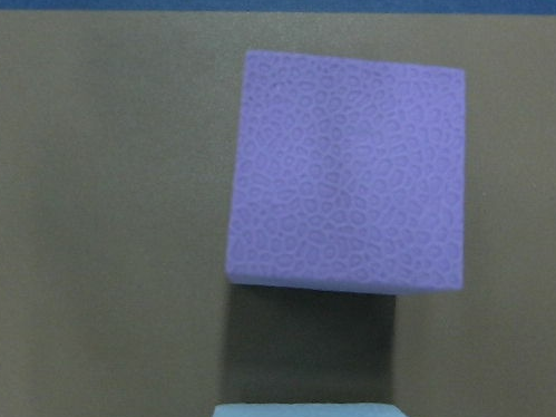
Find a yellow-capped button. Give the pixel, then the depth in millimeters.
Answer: Not in this picture
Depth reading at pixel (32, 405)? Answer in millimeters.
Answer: 177
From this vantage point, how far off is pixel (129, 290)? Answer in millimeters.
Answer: 186
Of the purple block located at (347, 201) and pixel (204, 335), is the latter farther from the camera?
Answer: Yes
